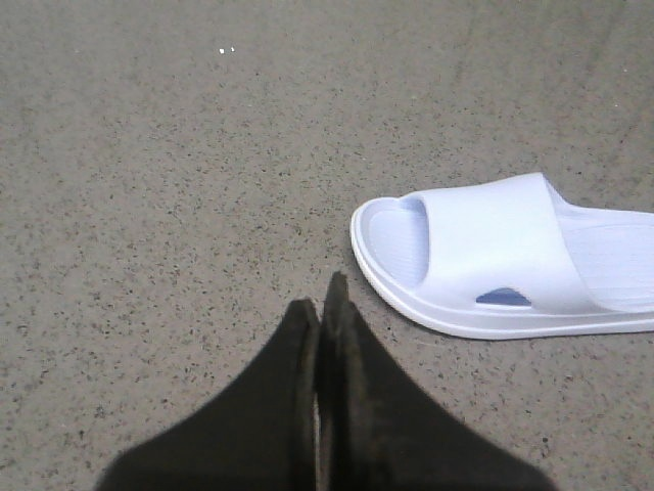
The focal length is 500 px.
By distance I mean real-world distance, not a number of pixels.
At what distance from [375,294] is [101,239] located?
193mm

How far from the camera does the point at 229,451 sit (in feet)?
0.197

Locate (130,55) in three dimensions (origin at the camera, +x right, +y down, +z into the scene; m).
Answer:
(-0.202, -0.171, 0.517)

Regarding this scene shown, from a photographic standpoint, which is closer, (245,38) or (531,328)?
(531,328)

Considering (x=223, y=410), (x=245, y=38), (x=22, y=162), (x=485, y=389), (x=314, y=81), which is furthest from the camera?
(x=245, y=38)

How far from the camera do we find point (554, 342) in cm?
30.4

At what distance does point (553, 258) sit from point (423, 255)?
0.077 metres

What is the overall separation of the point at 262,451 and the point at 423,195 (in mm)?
280

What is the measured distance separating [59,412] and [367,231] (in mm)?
203

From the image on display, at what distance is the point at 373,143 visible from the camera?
16.86 inches

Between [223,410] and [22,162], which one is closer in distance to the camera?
[223,410]

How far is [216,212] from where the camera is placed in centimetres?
37.0

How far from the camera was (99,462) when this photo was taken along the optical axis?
252 mm

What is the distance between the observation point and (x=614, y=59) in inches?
20.81

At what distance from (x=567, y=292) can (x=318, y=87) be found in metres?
0.302

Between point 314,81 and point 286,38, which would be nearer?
point 314,81

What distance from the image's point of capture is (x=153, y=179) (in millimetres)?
392

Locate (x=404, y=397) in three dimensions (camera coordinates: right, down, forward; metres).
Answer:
(0.012, 0.027, 0.079)

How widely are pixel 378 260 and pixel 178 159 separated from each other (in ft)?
0.640

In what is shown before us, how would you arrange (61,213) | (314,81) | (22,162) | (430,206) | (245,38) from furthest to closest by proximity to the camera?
(245,38) → (314,81) → (22,162) → (61,213) → (430,206)

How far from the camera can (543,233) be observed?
28.5cm

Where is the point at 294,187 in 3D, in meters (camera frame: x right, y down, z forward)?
(-0.026, -0.027, 0.390)

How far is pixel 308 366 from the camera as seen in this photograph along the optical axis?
0.313 feet
